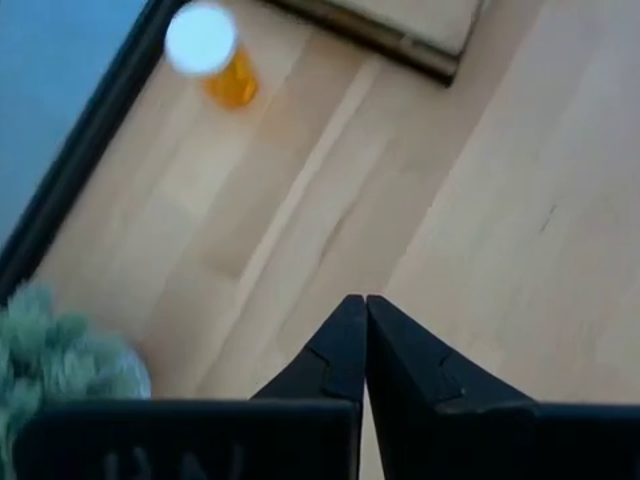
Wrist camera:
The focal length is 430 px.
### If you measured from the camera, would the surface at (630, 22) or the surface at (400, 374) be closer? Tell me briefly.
That would be the surface at (400, 374).

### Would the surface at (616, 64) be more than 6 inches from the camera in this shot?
yes

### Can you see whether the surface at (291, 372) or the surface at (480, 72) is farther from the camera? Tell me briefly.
It's the surface at (480, 72).

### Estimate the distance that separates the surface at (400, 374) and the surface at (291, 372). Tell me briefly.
I'd say 0.7 inches.

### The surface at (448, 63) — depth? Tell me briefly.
Roughly 11.0 inches from the viewpoint.

